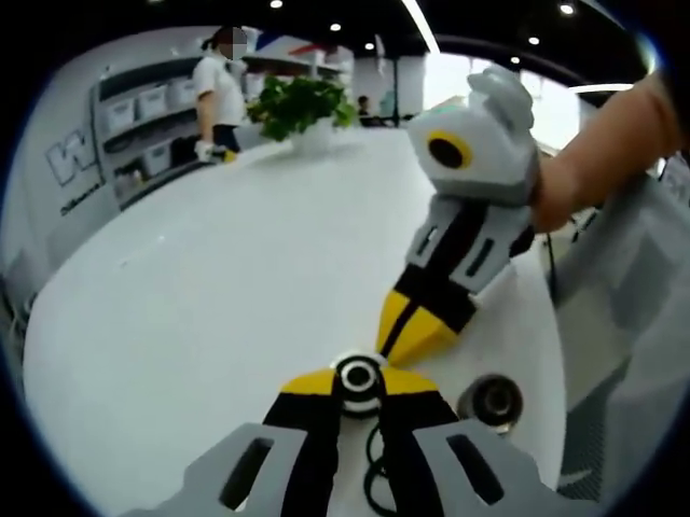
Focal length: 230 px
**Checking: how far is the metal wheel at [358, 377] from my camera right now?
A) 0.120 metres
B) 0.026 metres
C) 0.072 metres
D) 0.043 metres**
A) 0.120 metres

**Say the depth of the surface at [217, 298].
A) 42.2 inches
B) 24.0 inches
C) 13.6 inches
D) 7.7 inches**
D) 7.7 inches

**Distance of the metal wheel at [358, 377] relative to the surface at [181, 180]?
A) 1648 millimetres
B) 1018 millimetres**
B) 1018 millimetres

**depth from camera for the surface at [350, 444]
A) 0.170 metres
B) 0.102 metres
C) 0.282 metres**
B) 0.102 metres

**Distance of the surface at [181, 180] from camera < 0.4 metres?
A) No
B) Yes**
A) No

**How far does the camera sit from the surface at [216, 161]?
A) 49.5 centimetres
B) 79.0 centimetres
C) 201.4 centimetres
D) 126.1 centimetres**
B) 79.0 centimetres

